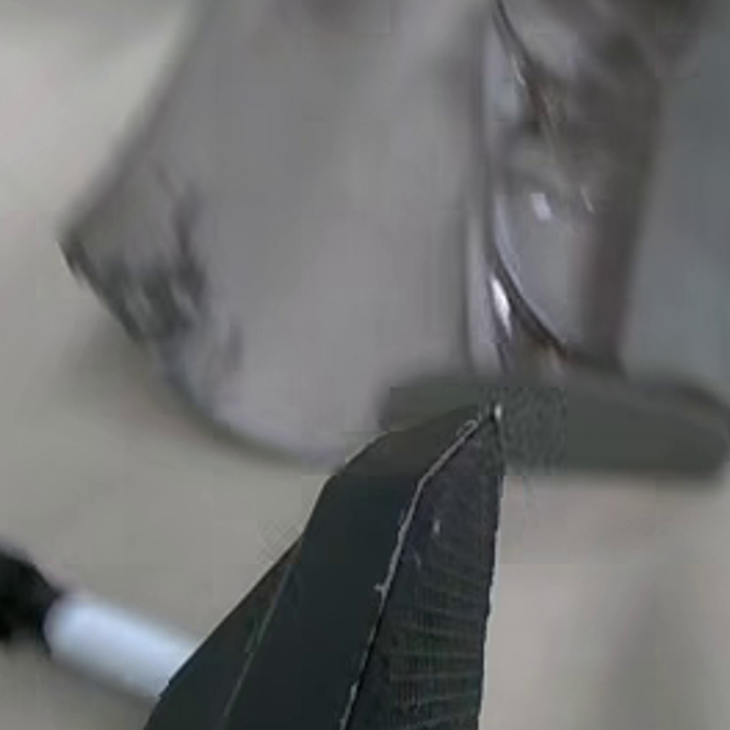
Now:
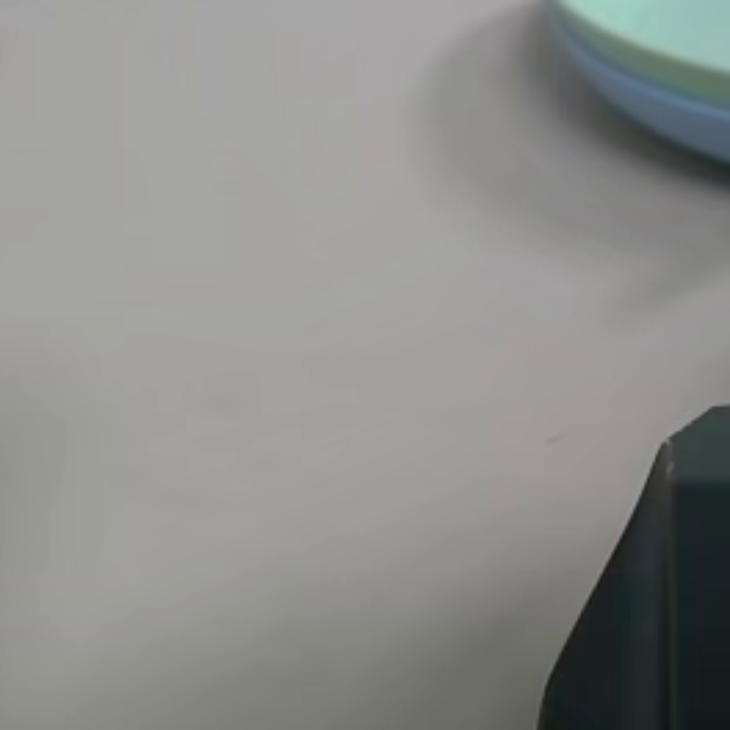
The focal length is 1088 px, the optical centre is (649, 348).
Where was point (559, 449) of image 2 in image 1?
[1, 179]
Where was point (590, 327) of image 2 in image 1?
[28, 85]
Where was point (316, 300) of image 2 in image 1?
out of view
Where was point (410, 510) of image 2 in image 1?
out of view
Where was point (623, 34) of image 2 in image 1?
out of view
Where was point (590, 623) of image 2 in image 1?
on the gripper
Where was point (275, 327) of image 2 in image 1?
out of view
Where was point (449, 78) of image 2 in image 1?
out of view
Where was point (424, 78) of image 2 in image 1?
out of view
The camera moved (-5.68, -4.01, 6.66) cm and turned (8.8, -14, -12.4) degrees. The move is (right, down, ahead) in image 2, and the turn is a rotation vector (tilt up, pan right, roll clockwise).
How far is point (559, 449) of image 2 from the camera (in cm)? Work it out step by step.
Match in image 1: (1, 179)
Lens distortion: too large to triangulate
Estimated depth ~ 19.8 cm
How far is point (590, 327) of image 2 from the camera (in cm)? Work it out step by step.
Match in image 1: (28, 85)
Lens distortion: too large to triangulate
Estimated depth ~ 22.6 cm
